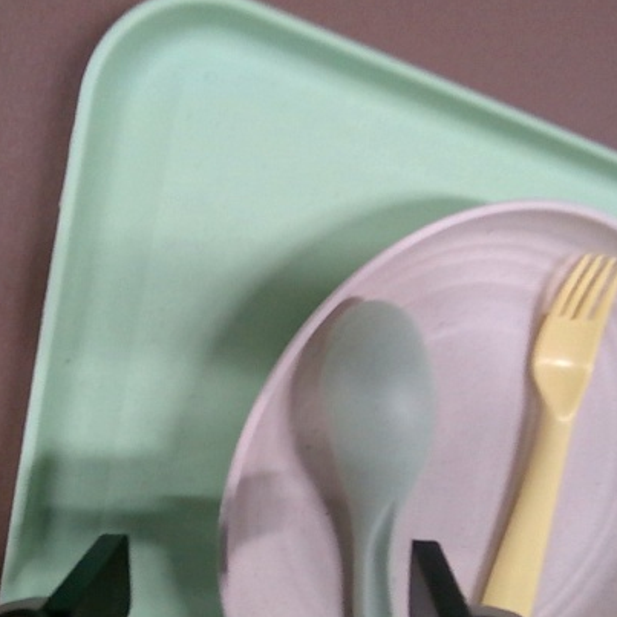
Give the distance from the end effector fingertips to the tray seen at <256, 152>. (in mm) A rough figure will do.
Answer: Distance is 120 millimeters.
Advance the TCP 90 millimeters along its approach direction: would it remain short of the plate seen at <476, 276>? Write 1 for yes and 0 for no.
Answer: 0
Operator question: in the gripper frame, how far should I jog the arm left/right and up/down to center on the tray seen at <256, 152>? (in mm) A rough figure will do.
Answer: The in-plane displacement from the gripper axis to the tray seen at <256, 152> amounts to 4 millimeters to the left and 119 millimeters up.
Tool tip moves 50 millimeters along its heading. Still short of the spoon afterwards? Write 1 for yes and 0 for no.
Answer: 0
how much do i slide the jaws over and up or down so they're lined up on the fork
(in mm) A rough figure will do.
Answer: Move the gripper 103 millimeters to the right and 64 millimeters up.
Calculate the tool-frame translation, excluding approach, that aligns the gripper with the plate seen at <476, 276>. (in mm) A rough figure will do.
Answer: The in-plane displacement from the gripper axis to the plate seen at <476, 276> amounts to 66 millimeters to the right and 86 millimeters up.
